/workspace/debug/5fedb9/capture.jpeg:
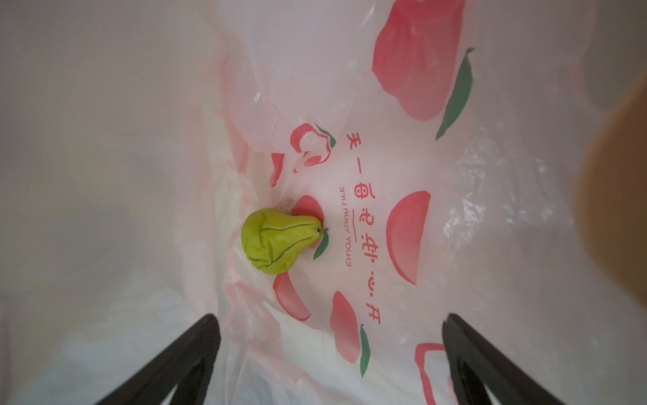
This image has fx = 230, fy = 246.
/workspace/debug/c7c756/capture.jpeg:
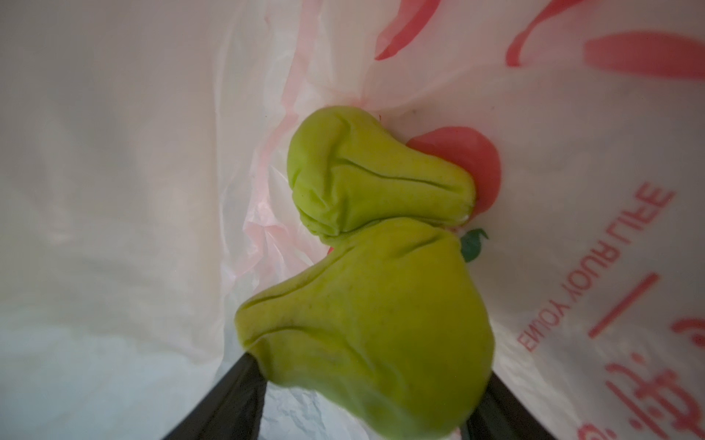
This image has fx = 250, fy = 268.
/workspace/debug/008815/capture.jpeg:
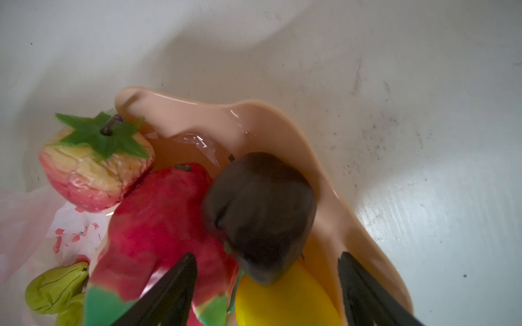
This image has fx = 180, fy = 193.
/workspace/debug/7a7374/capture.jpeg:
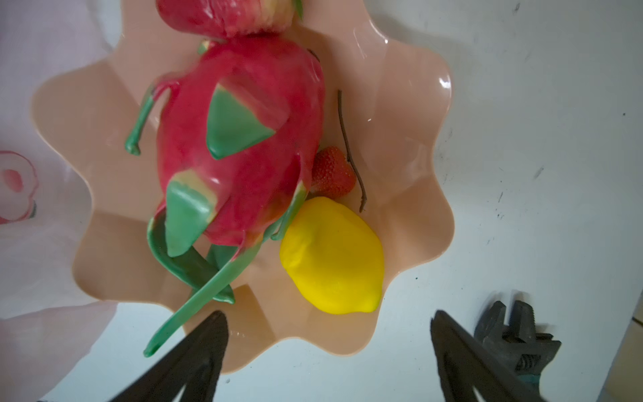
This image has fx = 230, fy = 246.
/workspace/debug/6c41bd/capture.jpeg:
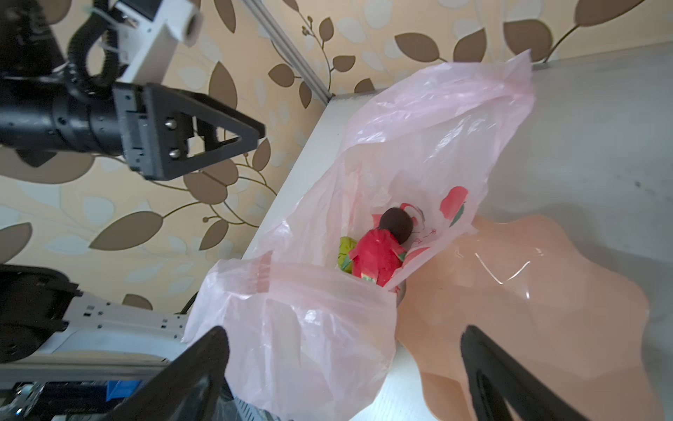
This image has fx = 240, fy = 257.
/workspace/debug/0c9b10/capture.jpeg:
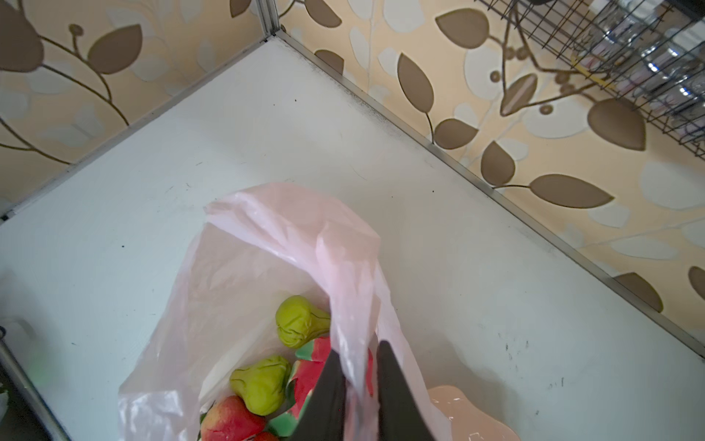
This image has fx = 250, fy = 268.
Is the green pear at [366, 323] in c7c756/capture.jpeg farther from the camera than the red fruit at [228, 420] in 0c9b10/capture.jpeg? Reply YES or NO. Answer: NO
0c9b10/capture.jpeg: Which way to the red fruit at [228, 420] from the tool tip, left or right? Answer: left
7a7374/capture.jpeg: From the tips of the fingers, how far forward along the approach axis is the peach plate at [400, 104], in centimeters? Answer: about 11.0 centimetres
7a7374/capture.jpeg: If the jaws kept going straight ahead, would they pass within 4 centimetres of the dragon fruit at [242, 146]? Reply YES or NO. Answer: NO
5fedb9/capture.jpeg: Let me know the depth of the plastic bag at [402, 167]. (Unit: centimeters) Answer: about 15.9 centimetres
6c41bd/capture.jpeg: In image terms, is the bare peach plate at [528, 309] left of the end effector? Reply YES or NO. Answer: NO
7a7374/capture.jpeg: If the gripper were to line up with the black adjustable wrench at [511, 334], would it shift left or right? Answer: right
